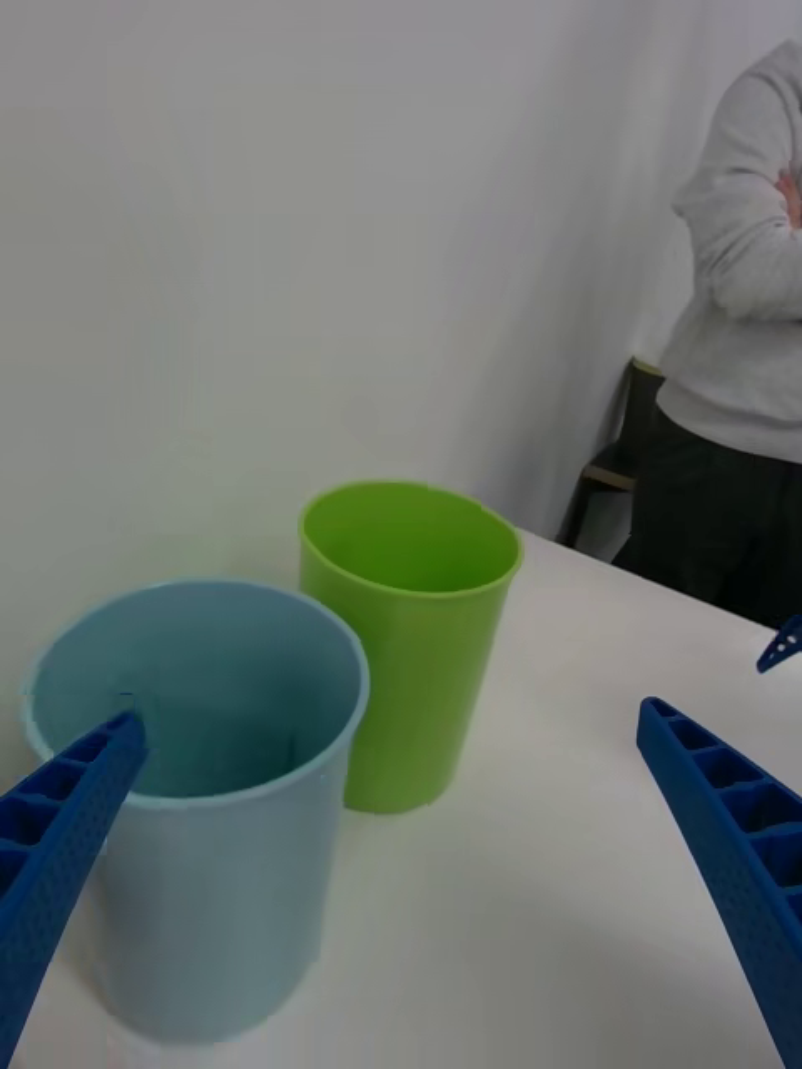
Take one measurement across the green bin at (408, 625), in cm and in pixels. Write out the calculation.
True size ≈ 26.6 cm
Edges: (411, 483), (411, 809)
Apparent size = 809 - 483 = 326 px
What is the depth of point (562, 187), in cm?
88.6
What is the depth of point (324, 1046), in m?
0.387
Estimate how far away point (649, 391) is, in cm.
152.3
